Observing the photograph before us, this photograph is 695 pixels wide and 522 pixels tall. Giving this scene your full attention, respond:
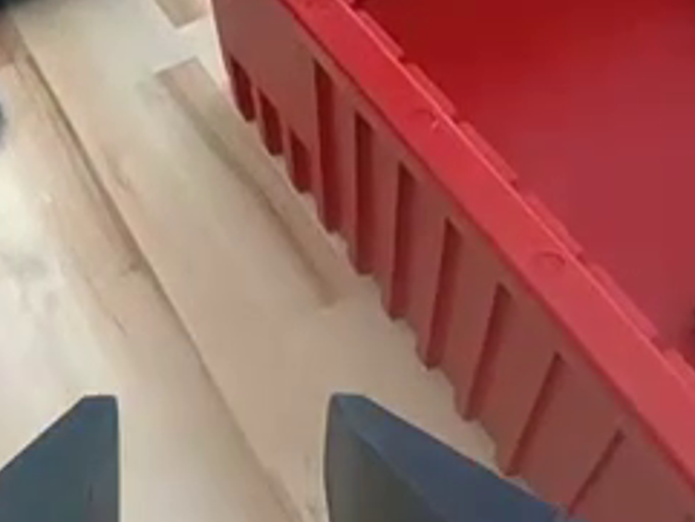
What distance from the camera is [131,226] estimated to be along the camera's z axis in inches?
20.71

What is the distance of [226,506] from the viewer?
17.46 inches

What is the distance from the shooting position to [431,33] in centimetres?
59.5

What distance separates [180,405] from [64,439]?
39.1 cm

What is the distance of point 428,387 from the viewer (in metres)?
0.48

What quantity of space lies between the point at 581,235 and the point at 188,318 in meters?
0.21

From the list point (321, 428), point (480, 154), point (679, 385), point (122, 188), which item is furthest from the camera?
point (122, 188)

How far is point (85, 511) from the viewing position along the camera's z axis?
0.242 feet

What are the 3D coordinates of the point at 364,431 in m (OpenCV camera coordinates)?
(0.001, 0.017, 0.097)

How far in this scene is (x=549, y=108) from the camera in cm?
56.6

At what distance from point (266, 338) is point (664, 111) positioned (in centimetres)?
25.7

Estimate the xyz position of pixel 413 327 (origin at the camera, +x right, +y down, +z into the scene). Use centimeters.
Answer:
(3.0, 3.3, 48.4)

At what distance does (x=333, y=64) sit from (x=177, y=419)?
213mm

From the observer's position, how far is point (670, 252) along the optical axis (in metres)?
0.52

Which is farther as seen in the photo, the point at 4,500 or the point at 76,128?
the point at 76,128

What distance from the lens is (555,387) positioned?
1.158 ft

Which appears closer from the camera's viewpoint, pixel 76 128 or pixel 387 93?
pixel 387 93

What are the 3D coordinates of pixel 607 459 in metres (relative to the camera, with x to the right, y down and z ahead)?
(0.086, 0.069, 0.347)

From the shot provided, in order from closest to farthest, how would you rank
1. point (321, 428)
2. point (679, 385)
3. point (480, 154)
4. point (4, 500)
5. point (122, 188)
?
point (4, 500) < point (679, 385) < point (480, 154) < point (321, 428) < point (122, 188)

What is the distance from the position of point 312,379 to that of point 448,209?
194 millimetres

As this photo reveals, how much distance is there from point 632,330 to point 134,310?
0.961 feet

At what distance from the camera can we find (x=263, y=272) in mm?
512

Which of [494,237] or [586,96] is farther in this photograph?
[586,96]
